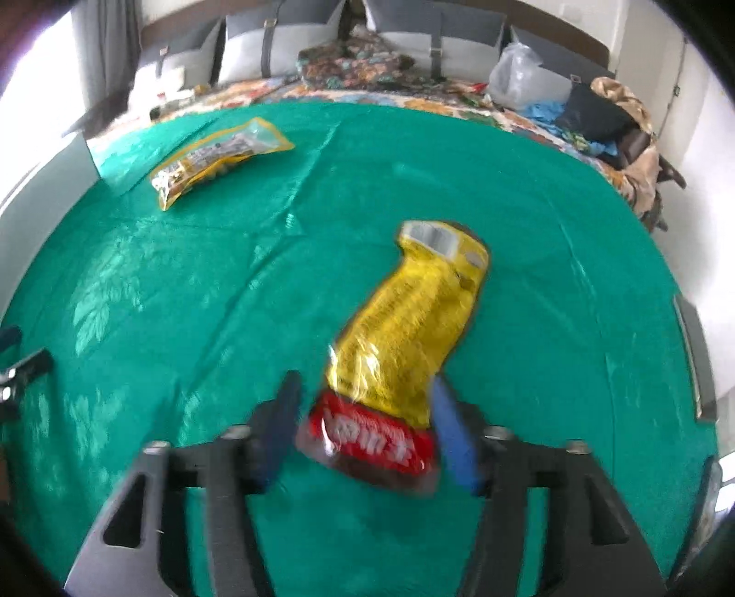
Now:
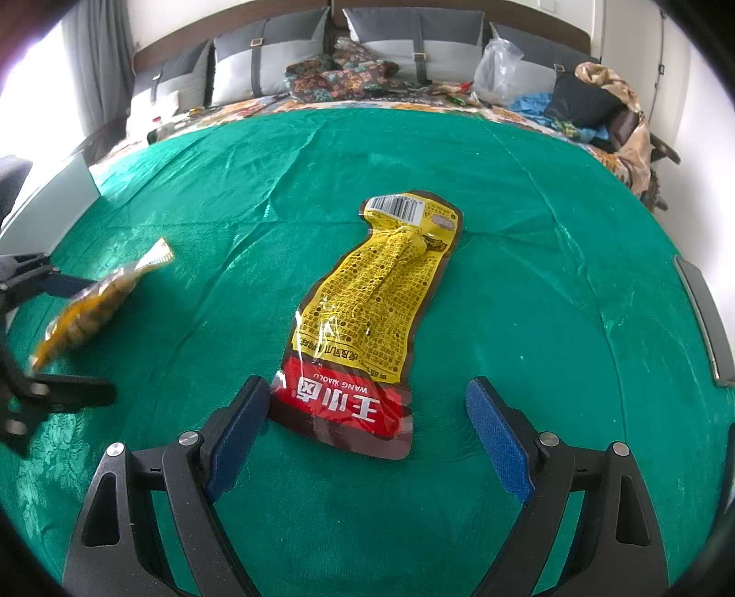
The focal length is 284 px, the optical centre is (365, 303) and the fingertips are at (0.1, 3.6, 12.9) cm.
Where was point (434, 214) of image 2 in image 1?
[467, 251]
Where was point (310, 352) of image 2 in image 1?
[348, 393]
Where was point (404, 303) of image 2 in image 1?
[438, 347]
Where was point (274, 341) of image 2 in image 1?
[308, 377]
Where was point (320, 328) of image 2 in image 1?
[359, 369]
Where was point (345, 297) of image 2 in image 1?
[385, 338]
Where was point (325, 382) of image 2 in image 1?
[363, 424]
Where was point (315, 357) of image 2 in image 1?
[355, 399]
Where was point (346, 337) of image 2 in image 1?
[388, 384]
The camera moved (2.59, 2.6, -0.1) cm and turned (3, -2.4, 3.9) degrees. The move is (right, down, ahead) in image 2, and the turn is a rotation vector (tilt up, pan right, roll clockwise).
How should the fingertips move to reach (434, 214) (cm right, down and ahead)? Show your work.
Match in image 1: (467, 251)
Lens distortion: small
With the camera's turn undone = (467, 251) rotated by (-3, 2.4, -3.9) degrees = (476, 258)
Disparity in y = 258 - 214 = 44 px
Pixels from centre = 258 - 303 = -45 px
Depth = (focal length * move down - pixels from centre * move ahead) / disparity = (284 * 2.6 - (-45) * (-0.1)) / 44 = (738.4 - 4.5) / 44 = 733.9 / 44 = 16.7 cm
Right of the camera ~ 4.3 cm
Down from the camera ~ -5.5 cm
Offset = (right, down, depth) - fingertips = (4.3, -5.5, 16.7) - (0.1, 3.6, 12.9) = (4.2, -9.1, 3.8) cm
Between the fingers? no
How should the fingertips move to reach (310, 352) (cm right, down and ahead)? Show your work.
Match in image 1: (348, 393)
Lens distortion: small
With the camera's turn undone = (348, 393) rotated by (-3, 2.4, -3.9) degrees = (366, 410)
Disparity in y = 410 - 352 = 58 px
Pixels from centre = 410 - 303 = 107 px
Depth = (focal length * move down - pixels from centre * move ahead) / disparity = (284 * 2.6 - 107 * (-0.1)) / 58 = (738.4 - (-10.7)) / 58 = 749.1 / 58 = 12.9 cm
Right of the camera = (x - centre x) * depth / focal length = (310 - 365) * 12.9 / 284 = -2.5 cm
Down from the camera = (y - centre y) * depth / focal length = (352 - 303) * 12.9 / 284 = 2.2 cm
Offset = (right, down, depth) - fingertips = (-2.5, 2.2, 12.9) - (0.1, 3.6, 12.9) = (-2.6, -1.4, 0.0) cm
Between the fingers? maybe
